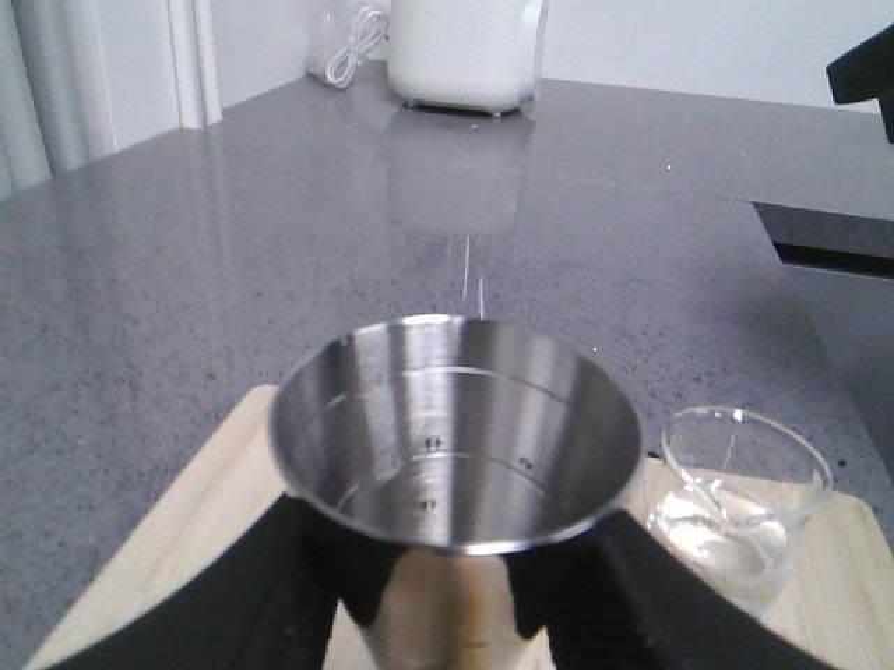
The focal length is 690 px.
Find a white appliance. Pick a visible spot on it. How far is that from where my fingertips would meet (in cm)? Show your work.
Where the fingertips would meet: at (445, 502), depth ≈ 11.6 cm
White appliance: at (464, 55), depth ≈ 90.6 cm
Forward = object depth − fingertip depth = 90.6 − 11.6 = 79.0 cm
Right of the fingertips ≈ 2.2 cm
Down from the fingertips ≈ -36.4 cm
Total distance = √(forward² + right² + down²) = √(79.0² + 2.2² + (-36.4)²) = 87.0 cm
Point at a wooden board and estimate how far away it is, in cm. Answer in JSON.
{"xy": [833, 610], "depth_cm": 24.1}
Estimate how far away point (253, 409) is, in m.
0.315
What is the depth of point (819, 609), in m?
0.241
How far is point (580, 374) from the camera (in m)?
0.097
